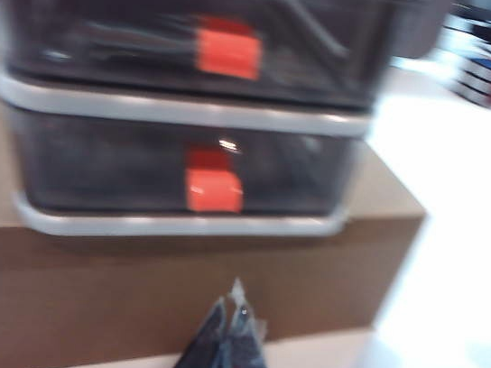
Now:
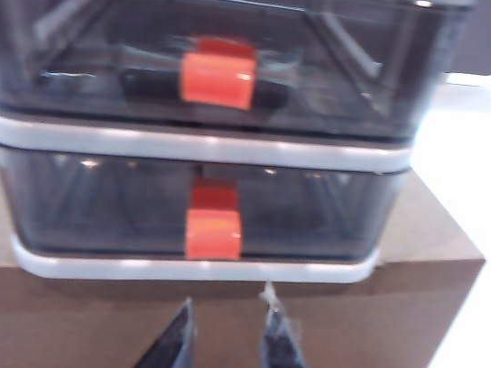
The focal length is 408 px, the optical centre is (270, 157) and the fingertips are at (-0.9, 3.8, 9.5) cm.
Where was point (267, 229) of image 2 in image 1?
[252, 189]
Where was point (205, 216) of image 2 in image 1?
[207, 176]
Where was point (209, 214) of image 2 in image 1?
[209, 174]
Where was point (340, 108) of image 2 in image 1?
[312, 82]
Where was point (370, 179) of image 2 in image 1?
[339, 144]
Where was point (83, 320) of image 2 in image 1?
[84, 276]
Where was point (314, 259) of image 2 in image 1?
[292, 214]
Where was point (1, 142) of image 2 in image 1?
[20, 105]
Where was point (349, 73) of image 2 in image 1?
[316, 53]
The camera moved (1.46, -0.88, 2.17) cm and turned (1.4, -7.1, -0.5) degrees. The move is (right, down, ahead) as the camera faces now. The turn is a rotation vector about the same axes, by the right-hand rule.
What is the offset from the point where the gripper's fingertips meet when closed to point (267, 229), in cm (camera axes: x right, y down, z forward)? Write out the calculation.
In image 1: (252, 189)
Lens distortion: small
Corrected for the turn = (252, 189) rotated by (-1.4, 7.1, 0.5) degrees = (302, 199)
Parallax in x = 302 − 267 = 35 px
Pixels from centre = 302 − 270 = 32 px
Depth = (focal length × move right − pixels from centre × move ahead) / parallax = (408 × 1.46 − 32 × 2.17) / 35 = (595.68 − 69.44) / 35 = 526.24 / 35 = 15.0 cm
Right of the camera = (x − centre x) × depth / focal length = (267 − 270) × 15.0 / 408 = -0.1 cm
Down from the camera = (y − centre y) × depth / focal length = (229 − 157) × 15.0 / 408 = 2.6 cm
From the fingertips = (right, down, depth) − fingertips = (-0.1, 2.6, 15.0) − (-0.9, 3.8, 9.5) = (0.8, -1.2, 5.5) cm
Between the fingers? no
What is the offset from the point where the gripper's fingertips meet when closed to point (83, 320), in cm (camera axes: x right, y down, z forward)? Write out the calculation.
In image 1: (84, 276)
Lens distortion: small
Corrected for the turn = (84, 276) rotated by (-1.4, 7.1, 0.5) degrees = (140, 280)
Parallax in x = 140 − 83 = 57 px
Pixels from centre = 140 − 270 = -130 px
Depth = (focal length × move right − pixels from centre × move ahead) / parallax = (408 × 1.46 − (-130) × 2.17) / 57 = (595.68 − (-282.1)) / 57 = 877.78 / 57 = 15.4 cm
Right of the camera = (x − centre x) × depth / focal length = (83 − 270) × 15.4 / 408 = -7.1 cm
Down from the camera = (y − centre y) × depth / focal length = (320 − 157) × 15.4 / 408 = 6.2 cm
From the fingertips = (right, down, depth) − fingertips = (-7.1, 6.2, 15.4) − (-0.9, 3.8, 9.5) = (-6.2, 2.4, 5.9) cm
Between the fingers? no
